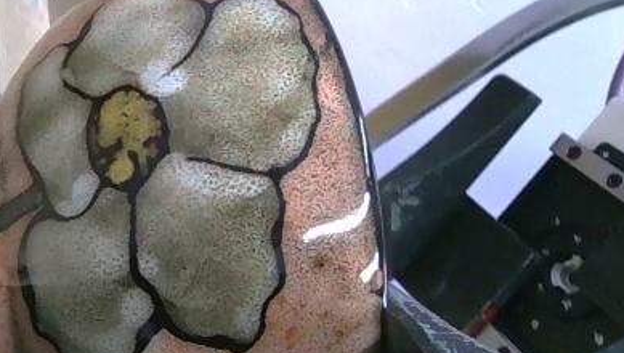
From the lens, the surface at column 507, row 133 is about 29.6 cm away.
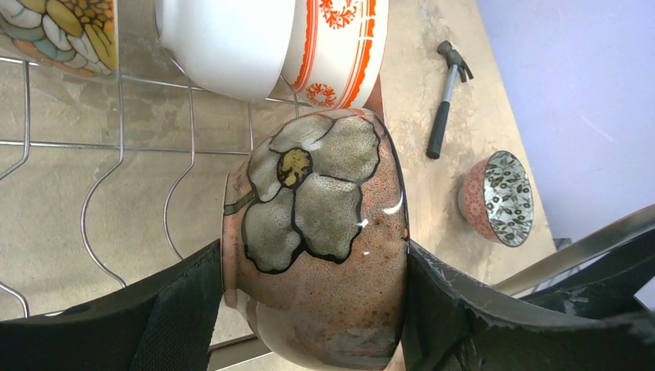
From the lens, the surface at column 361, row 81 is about 19.9 cm away.
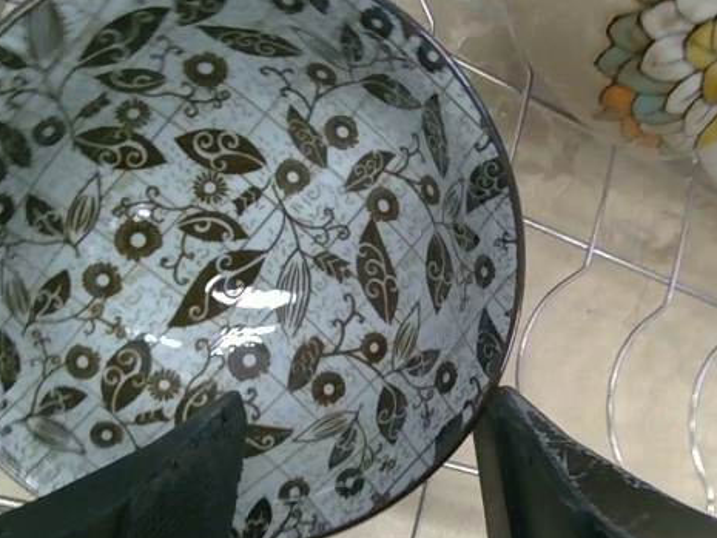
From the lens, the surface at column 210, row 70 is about 15.1 cm away.
